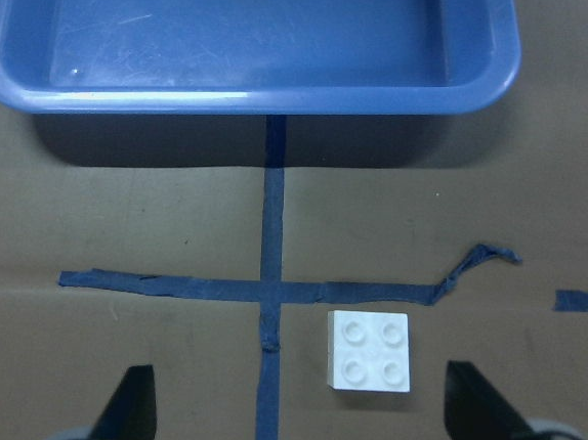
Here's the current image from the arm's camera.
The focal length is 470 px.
vertical distance from gripper axis to the tray at (133, 35) (tool frame)?
Up 0.143 meters.

